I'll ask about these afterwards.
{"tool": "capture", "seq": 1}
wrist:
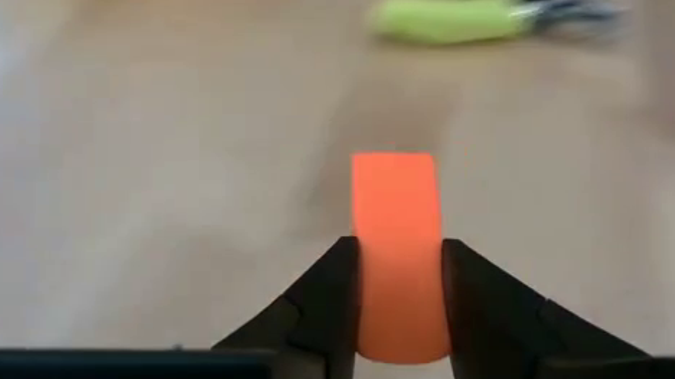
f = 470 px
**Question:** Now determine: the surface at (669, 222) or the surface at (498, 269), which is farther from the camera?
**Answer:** That's the surface at (669, 222).

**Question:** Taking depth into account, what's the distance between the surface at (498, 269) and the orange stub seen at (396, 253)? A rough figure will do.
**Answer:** About 2 centimetres, straight-line.

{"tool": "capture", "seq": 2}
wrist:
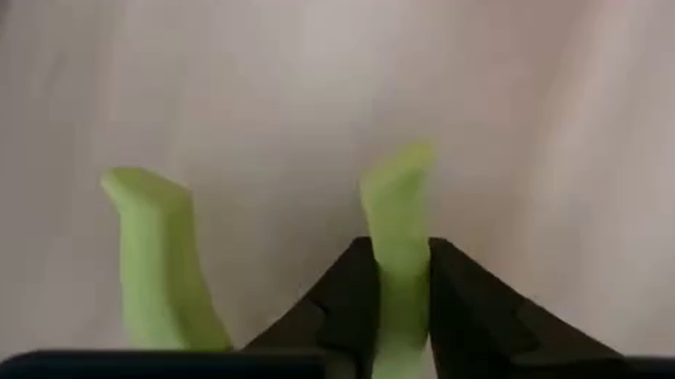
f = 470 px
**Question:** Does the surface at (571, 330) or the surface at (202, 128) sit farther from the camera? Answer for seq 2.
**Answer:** It would be the surface at (202, 128).

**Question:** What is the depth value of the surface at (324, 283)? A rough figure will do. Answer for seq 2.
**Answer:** Looks like 8 centimetres.

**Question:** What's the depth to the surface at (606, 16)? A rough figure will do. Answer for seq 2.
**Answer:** The depth is 11 centimetres.

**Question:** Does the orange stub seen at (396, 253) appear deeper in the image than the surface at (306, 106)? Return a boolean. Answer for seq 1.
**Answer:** false

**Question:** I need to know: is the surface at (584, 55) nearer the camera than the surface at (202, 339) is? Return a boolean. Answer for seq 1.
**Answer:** false

